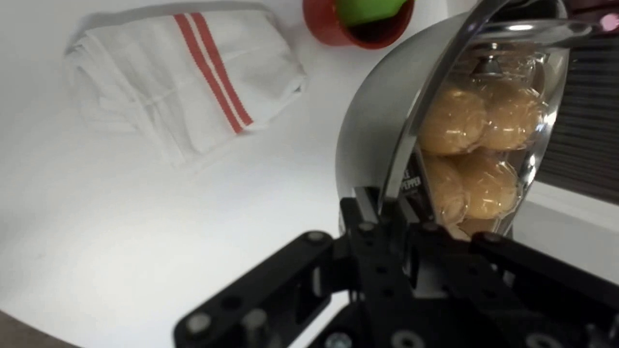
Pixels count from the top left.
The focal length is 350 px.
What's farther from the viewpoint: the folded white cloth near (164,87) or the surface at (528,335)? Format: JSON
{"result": "folded white cloth near (164,87)"}
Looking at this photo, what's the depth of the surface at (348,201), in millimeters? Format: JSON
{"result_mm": 161}
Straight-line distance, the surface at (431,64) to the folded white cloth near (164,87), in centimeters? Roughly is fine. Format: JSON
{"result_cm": 26}
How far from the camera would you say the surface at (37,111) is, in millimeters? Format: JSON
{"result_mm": 297}
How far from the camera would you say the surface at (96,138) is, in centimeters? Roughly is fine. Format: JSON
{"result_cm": 32}
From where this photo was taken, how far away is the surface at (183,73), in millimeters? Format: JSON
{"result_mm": 327}
